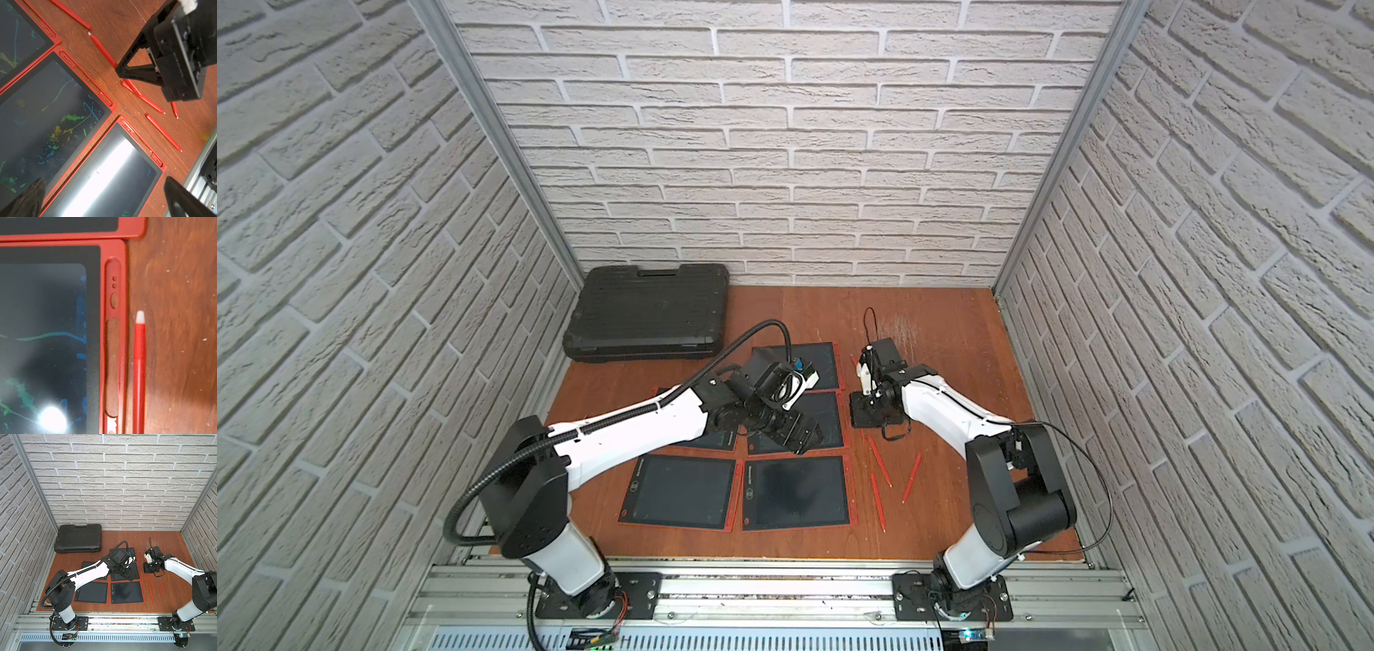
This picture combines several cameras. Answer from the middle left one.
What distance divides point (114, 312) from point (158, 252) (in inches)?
1.57

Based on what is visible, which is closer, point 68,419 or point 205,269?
point 205,269

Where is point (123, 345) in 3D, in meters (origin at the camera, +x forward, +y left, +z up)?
(0.131, -0.010, -0.012)

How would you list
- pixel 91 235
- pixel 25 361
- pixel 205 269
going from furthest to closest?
1. pixel 25 361
2. pixel 91 235
3. pixel 205 269

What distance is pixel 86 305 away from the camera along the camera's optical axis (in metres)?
0.139

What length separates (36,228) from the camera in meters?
0.148

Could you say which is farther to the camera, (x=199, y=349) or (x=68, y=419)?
(x=68, y=419)

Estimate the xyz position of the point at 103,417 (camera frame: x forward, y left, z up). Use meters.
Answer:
(0.139, 0.003, -0.055)

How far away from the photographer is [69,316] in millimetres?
143

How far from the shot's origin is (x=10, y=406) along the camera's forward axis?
16.3 cm

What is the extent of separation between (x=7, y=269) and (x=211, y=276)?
12.5cm

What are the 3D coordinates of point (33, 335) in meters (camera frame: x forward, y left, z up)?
(0.153, 0.047, -0.007)

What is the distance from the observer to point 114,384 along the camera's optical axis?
13.7 centimetres

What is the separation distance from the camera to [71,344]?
14.4 centimetres

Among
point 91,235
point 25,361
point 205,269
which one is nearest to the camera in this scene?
point 205,269

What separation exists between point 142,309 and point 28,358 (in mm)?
83

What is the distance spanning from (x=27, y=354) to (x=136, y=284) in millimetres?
84

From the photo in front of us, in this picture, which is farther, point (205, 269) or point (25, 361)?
point (25, 361)

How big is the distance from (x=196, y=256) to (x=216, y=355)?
0.167 ft

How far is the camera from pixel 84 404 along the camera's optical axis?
14.3 cm

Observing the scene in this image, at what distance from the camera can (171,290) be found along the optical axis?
122 millimetres

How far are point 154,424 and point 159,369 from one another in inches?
1.32

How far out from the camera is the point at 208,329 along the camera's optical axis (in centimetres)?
11.6
